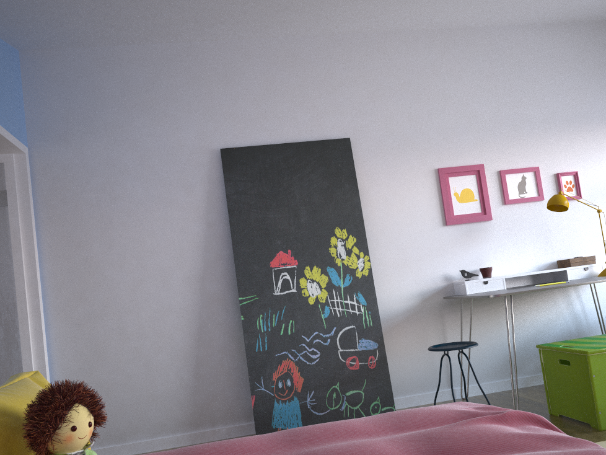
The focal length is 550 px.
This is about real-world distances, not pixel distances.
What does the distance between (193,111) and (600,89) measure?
3.28m

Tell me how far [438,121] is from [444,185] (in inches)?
19.9

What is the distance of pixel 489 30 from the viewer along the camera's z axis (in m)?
4.44

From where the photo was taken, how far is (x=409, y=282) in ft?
13.3

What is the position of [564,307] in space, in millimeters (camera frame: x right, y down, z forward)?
(2021, 616, 4202)

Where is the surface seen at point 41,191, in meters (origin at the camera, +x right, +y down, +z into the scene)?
(-1.78, -0.24, 3.76)

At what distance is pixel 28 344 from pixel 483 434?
3.05 metres

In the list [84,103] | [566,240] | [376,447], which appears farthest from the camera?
[566,240]

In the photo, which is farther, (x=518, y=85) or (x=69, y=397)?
(x=518, y=85)

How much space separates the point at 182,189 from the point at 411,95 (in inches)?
73.7

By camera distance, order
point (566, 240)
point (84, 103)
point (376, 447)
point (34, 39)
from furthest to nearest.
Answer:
point (566, 240), point (84, 103), point (34, 39), point (376, 447)

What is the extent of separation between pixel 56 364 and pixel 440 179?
302cm

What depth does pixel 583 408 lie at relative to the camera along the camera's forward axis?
2.92 meters

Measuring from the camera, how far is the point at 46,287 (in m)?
3.67

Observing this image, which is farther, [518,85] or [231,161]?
[518,85]

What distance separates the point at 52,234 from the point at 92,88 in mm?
1052

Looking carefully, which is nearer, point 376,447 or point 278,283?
point 376,447

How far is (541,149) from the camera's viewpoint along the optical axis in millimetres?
4359

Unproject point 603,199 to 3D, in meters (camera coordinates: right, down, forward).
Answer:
(2.40, -0.22, 4.38)

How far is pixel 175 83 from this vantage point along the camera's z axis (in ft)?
13.1

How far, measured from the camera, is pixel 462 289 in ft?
12.9

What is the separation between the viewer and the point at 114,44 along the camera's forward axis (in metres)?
3.95

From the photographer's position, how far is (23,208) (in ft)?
11.9
